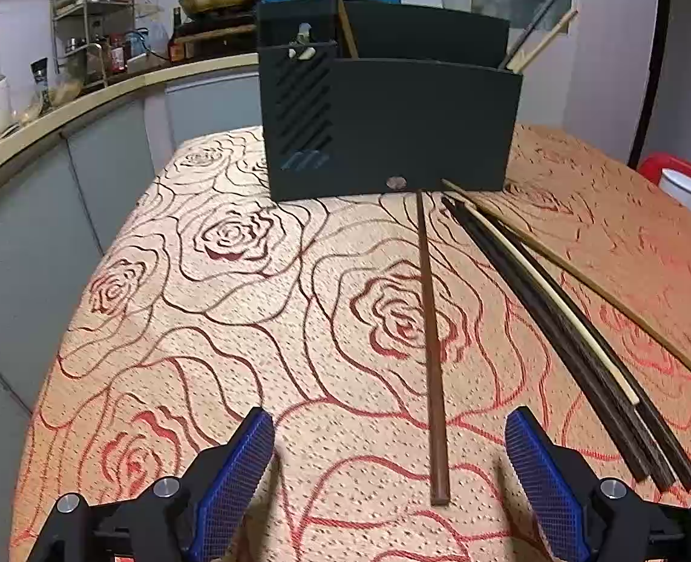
Is the tabletop located at 194,304 nearer than 9cm to the camera or not? Answer: No.
How far into the scene is the utensil caddy located at 388,123, counting from the camera? Answer: 27.3cm.
Estimate depth: the spot at pixel 514,400. Answer: 14.3cm.
Estimate depth: the brown chopstick located at 431,341. Answer: 17.0cm.
